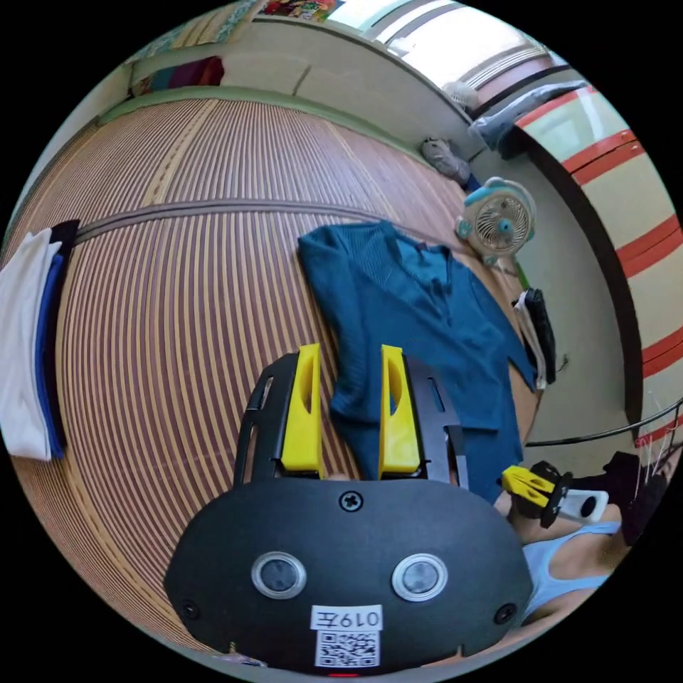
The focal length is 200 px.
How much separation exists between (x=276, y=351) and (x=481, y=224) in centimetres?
84.5

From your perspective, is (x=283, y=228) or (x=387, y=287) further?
(x=387, y=287)

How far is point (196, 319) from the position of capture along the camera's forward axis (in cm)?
18.4

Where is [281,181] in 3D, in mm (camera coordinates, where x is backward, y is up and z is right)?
(-294, 317, -120)

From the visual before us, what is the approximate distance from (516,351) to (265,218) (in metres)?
0.86

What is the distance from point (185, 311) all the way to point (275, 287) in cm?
11.2

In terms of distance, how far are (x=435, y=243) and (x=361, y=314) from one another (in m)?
0.42

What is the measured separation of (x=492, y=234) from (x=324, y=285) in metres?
0.80

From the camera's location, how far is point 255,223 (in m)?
0.25

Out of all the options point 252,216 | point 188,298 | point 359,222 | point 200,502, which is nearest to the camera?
point 200,502

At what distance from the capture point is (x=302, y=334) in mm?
236

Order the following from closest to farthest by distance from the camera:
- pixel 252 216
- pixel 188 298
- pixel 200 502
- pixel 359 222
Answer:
pixel 200 502 → pixel 188 298 → pixel 252 216 → pixel 359 222

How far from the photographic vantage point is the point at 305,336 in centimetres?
23.7

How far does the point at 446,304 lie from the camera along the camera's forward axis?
40.2 cm

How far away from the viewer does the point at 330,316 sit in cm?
23.5

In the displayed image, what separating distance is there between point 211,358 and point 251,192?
0.28 metres

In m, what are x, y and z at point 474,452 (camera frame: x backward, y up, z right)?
(-0.362, -0.237, 0.294)

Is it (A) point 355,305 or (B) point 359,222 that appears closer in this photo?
(A) point 355,305

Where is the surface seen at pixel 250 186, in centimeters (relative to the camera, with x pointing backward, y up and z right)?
(-26.0, 27.9, -16.3)

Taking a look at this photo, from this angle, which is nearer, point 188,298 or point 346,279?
point 188,298

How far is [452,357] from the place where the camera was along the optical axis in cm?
36.3

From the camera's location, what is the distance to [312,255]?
0.827ft

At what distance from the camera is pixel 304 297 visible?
0.827 feet
